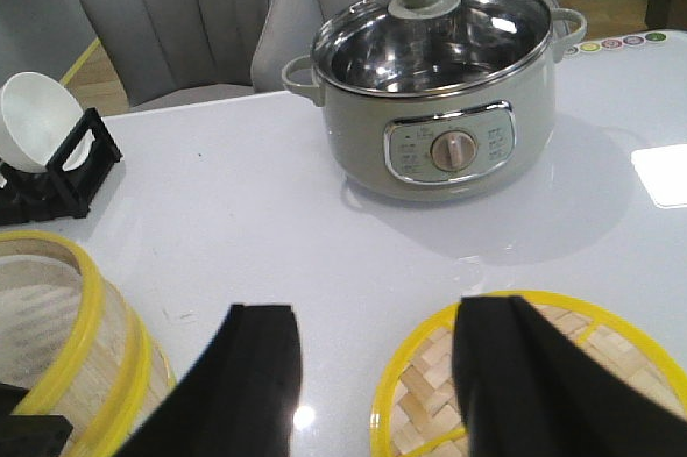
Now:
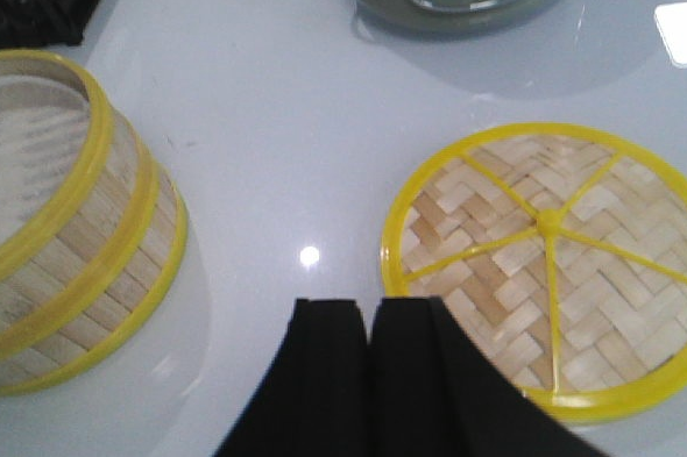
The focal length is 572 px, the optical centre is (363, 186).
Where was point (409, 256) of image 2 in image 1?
[398, 436]
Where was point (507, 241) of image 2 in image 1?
hidden
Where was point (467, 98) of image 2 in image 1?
[450, 263]
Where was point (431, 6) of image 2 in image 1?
[412, 180]
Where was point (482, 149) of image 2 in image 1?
hidden
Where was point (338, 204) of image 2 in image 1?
[327, 375]
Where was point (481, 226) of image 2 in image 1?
hidden
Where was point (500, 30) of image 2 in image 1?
[477, 198]
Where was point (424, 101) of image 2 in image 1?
[409, 267]
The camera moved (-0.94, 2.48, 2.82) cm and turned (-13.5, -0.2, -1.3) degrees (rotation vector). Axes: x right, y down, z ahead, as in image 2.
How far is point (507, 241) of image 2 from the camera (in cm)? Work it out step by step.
Match in image 1: hidden, so can't triangulate
Depth ≈ 36.3 cm
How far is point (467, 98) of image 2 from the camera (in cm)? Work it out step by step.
Match in image 1: (450, 263)
Lens distortion: small
Corrected for the turn = (450, 263) rotated by (13.5, 0.2, 1.3) degrees = (451, 130)
Disparity in y = 130 - 98 = 32 px
Pixels from centre = 130 - 186 = -56 px
Depth = (focal length * move down - pixels from centre * move ahead) / disparity = (572 * 2.48 - (-56) * 2.82) / 32 = (1418.56 - (-157.92)) / 32 = 1576.48 / 32 = 49.3 cm
